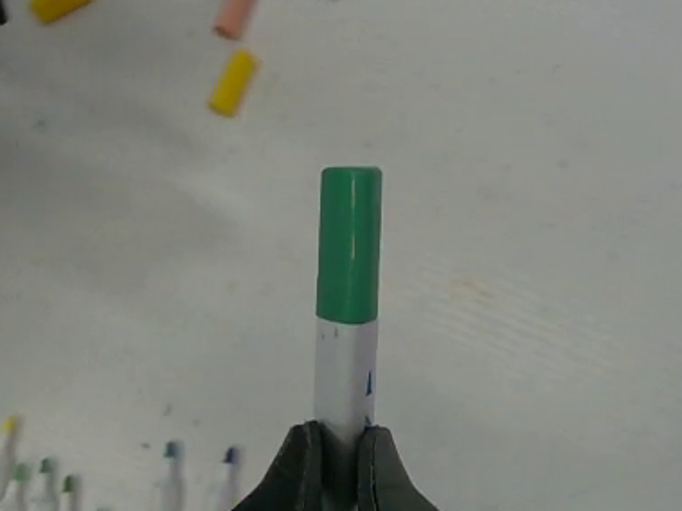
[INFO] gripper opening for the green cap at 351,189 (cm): 1
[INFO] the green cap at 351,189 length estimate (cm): 3
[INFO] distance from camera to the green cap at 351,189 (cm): 13
